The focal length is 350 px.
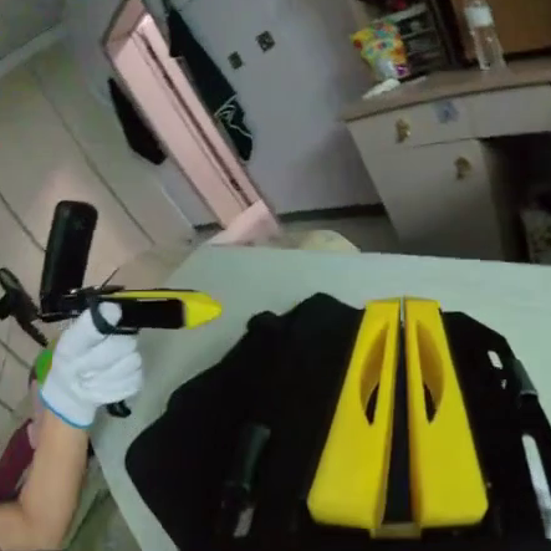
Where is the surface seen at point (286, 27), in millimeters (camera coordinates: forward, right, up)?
(1570, -39, 1234)

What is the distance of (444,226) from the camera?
1.179 meters

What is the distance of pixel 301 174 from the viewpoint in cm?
226.2

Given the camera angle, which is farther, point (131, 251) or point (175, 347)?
point (131, 251)

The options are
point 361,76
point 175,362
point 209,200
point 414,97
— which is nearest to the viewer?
point 175,362

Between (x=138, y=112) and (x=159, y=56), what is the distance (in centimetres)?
49.0

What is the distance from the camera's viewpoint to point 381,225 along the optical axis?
1946 mm

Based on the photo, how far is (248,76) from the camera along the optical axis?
1950 millimetres

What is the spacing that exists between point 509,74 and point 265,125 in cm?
162.6

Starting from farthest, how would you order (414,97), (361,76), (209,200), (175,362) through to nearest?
1. (209,200)
2. (361,76)
3. (414,97)
4. (175,362)

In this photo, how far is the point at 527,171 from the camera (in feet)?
3.920

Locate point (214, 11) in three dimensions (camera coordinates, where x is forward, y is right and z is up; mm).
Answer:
(1752, -469, 1470)

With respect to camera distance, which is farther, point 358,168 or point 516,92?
point 358,168

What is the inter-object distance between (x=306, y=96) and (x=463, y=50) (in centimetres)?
97.5

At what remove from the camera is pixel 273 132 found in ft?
7.049

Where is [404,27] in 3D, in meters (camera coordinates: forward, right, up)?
(1.091, 0.404, 0.952)

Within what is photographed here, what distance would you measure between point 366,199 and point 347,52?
87.3 cm

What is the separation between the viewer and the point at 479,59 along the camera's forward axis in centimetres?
80.1

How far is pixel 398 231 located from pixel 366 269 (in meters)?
0.993

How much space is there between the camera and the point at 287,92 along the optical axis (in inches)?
73.27

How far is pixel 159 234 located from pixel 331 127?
2.311m

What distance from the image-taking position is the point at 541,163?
1183 millimetres
